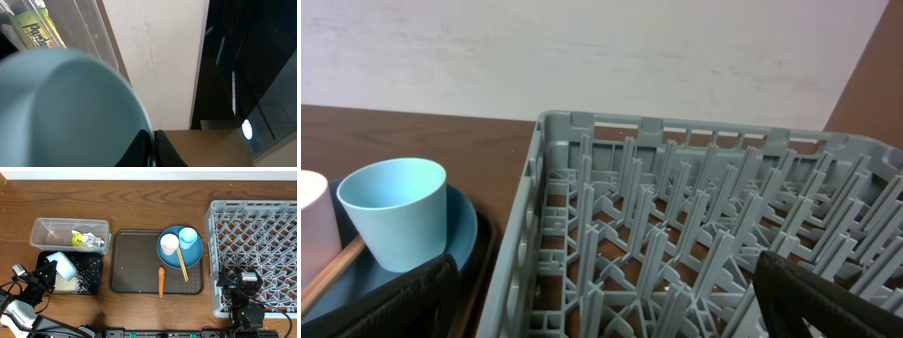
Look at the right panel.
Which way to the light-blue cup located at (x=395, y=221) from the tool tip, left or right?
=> left
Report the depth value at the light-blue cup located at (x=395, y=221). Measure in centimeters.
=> 23.0
